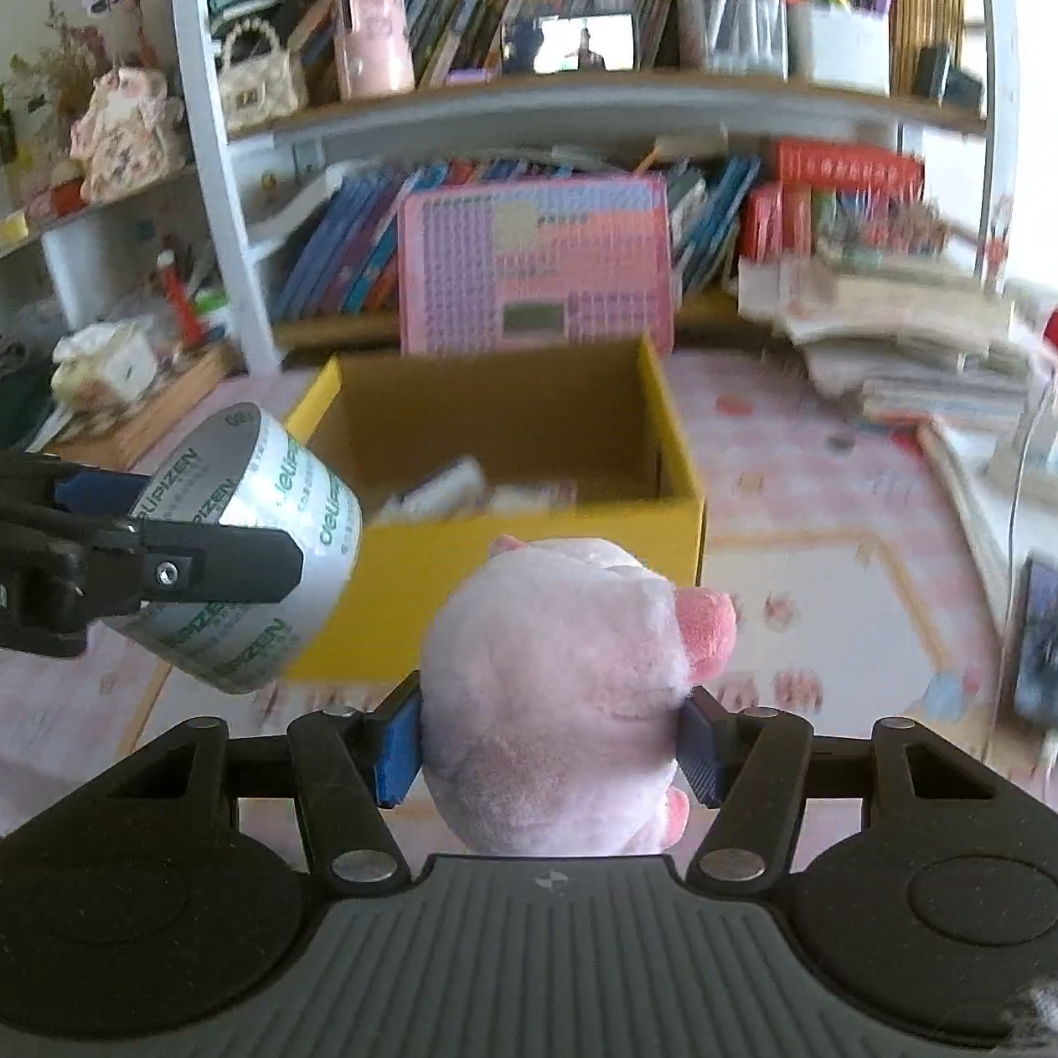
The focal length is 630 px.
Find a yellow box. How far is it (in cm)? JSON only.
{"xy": [408, 580], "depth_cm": 29.9}
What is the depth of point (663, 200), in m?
0.644
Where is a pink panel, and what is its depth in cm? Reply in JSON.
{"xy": [534, 263], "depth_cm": 67.8}
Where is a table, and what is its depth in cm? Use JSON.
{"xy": [829, 575], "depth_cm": 39.7}
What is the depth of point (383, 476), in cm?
51.2
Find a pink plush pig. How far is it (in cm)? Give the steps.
Position in the image: (559, 690)
Endpoints: (421, 694), (682, 702)
Size in pixels = sqrt((682 - 421)^2 + (702 - 694)^2) = 261 px
Real size ≈ 5.1 cm
Distance = focal length * real size / size in pixels = 630 * 5.1 / 261 = 12.3 cm
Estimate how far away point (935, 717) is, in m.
0.300
